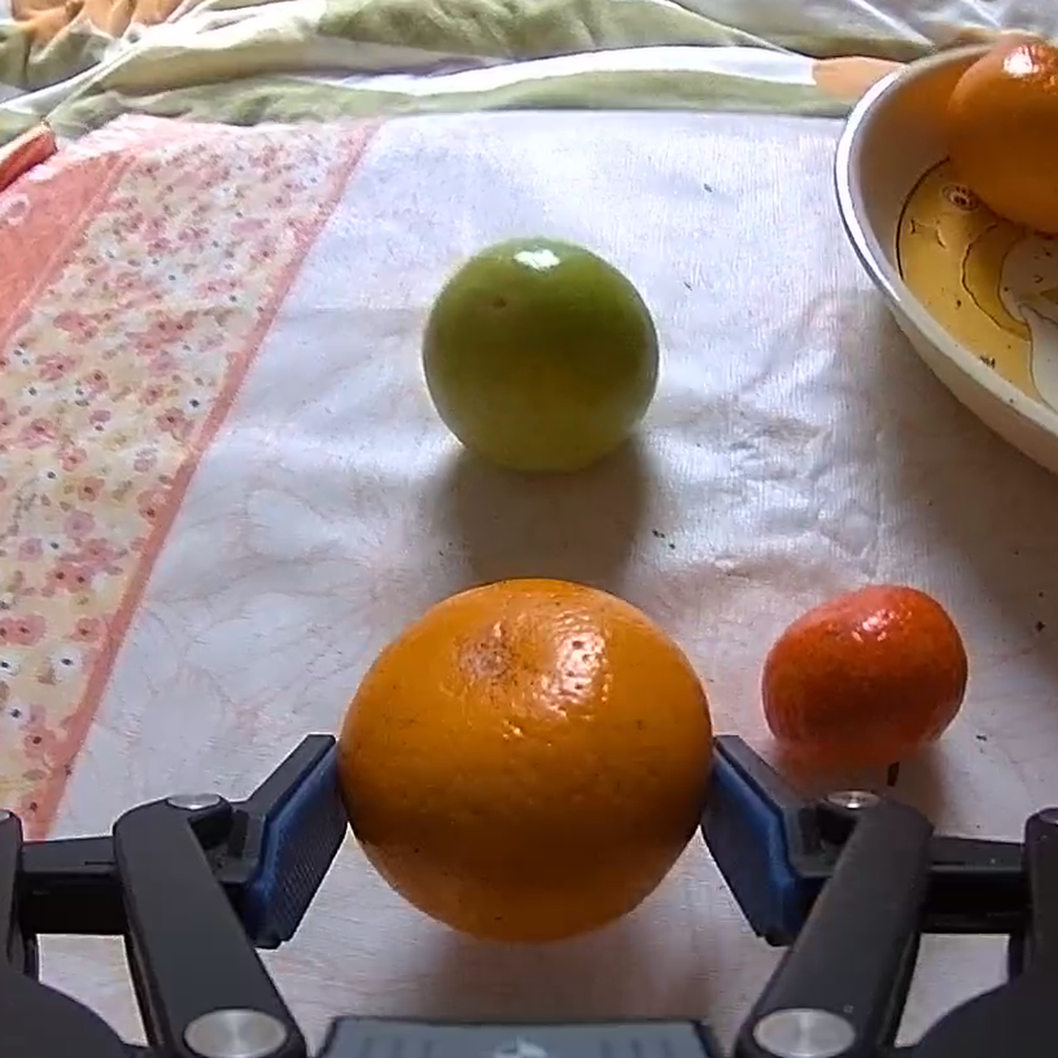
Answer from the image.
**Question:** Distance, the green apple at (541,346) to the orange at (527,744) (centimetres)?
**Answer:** Around 11.0 cm.

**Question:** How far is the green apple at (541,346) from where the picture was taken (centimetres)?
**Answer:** Around 20.3 cm.

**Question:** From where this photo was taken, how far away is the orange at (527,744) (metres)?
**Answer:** Around 0.115 m.

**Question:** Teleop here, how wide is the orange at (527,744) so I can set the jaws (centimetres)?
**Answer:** Around 5.0 cm.

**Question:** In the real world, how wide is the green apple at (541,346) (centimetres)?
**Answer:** Around 5.3 cm.

